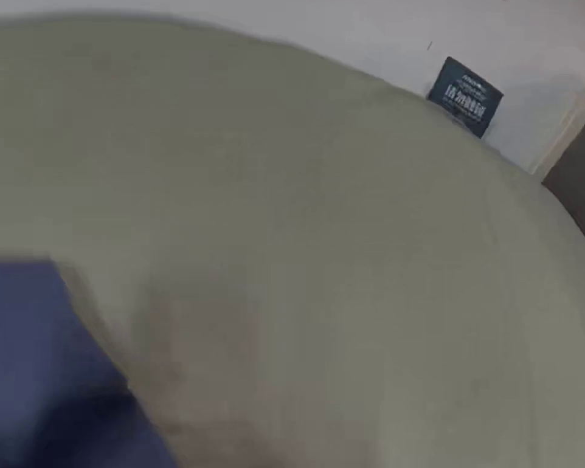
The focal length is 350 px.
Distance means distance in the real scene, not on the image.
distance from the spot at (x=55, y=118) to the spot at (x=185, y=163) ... 9.9 cm
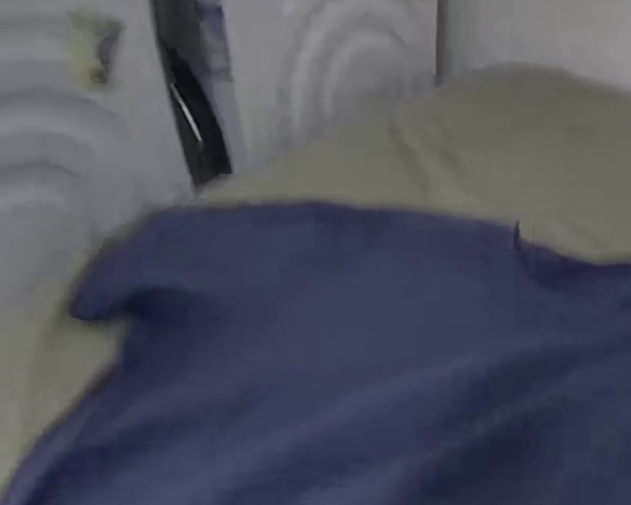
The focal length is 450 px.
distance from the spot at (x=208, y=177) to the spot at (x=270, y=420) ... 52.0 cm
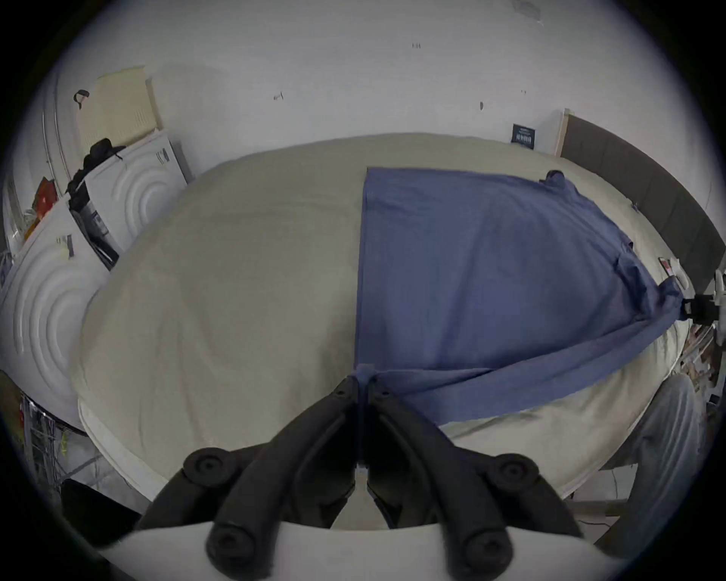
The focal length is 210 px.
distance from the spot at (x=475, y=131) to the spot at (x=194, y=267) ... 126.1 cm
